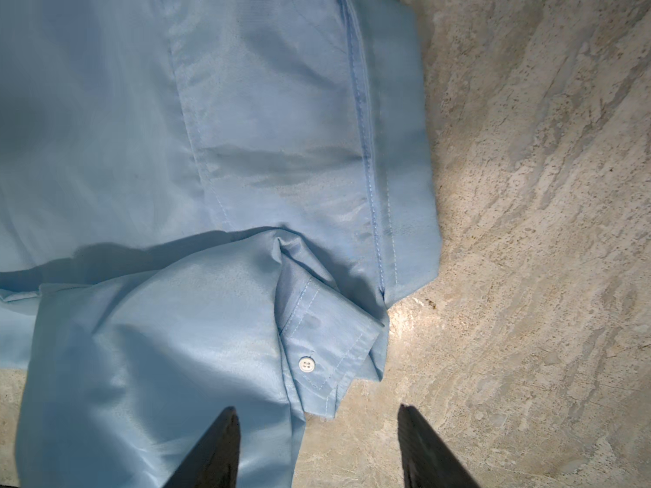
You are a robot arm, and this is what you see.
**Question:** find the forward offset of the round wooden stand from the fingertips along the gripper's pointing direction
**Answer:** no round wooden stand in this image

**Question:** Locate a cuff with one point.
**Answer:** <322, 347>

